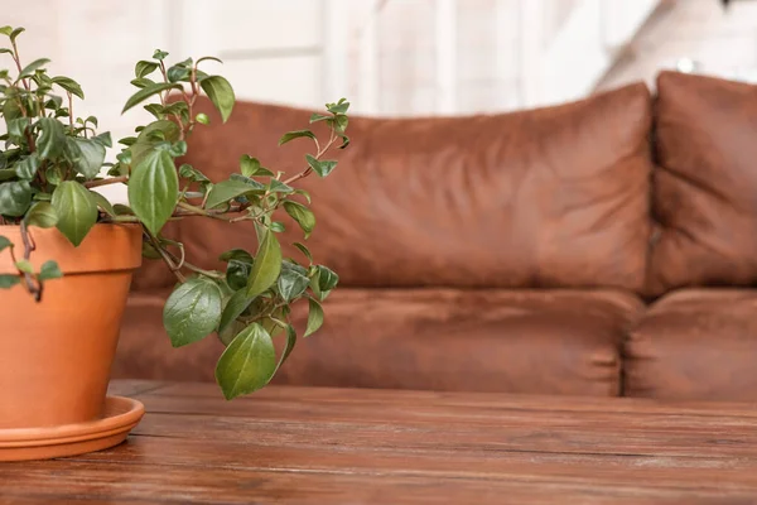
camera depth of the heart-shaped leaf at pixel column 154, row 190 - 3.6 feet
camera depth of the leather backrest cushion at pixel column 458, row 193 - 8.0 feet
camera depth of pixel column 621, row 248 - 7.9 feet
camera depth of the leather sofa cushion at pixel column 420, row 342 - 6.6 feet
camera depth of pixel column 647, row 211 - 8.1 feet
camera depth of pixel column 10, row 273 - 3.7 feet
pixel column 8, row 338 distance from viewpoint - 3.8 feet
